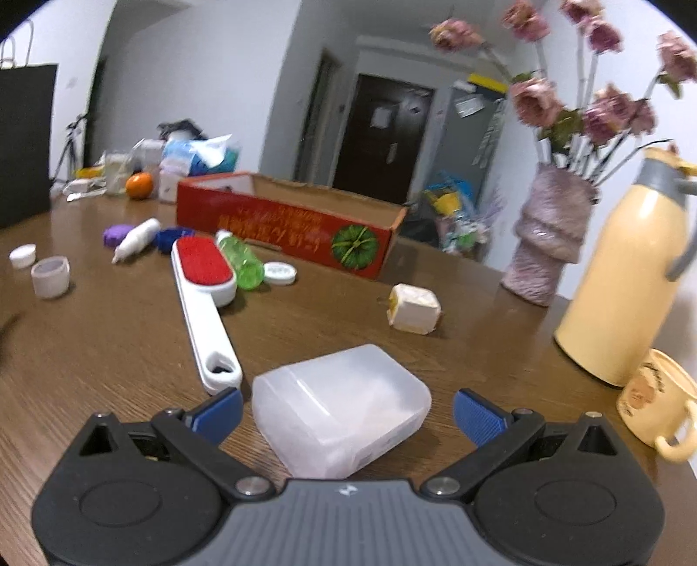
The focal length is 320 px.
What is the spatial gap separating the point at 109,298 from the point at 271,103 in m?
2.862

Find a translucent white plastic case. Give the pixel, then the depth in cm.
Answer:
[340,414], 15.1 cm

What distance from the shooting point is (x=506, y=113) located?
2238 mm

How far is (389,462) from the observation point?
0.176 meters

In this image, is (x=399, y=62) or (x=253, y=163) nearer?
(x=253, y=163)

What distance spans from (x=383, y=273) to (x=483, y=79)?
10.549 feet

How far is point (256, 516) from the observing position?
4.6 centimetres

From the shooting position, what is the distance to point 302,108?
9.808 ft

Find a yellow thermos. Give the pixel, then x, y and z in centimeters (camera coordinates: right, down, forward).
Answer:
(627, 279), at (33.1, -4.2, 27.9)

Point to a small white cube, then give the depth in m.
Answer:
(414, 314), 0.309 m

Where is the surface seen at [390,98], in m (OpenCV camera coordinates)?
(0.586, -3.165, 3.976)

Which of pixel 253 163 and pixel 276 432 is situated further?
pixel 253 163

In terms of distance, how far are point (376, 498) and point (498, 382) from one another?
25.9cm

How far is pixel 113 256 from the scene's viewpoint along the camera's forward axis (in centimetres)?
31.8

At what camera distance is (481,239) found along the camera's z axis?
1915 millimetres

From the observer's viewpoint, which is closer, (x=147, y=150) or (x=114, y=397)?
(x=114, y=397)

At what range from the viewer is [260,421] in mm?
168

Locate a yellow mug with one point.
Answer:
[658,405]

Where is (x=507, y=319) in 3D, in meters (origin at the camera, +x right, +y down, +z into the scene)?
(0.219, 0.008, 0.414)

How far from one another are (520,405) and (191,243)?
14.45 inches

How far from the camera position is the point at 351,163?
4.539 m
